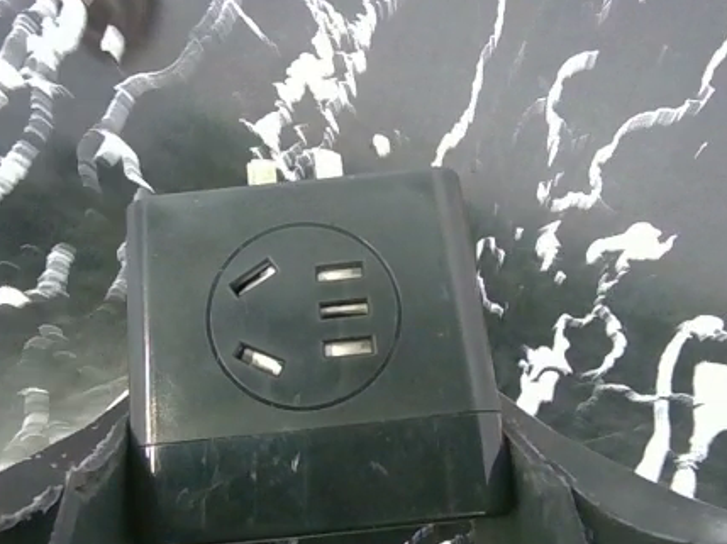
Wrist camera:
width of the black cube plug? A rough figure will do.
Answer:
57 millimetres
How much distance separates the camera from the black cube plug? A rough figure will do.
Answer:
103 millimetres
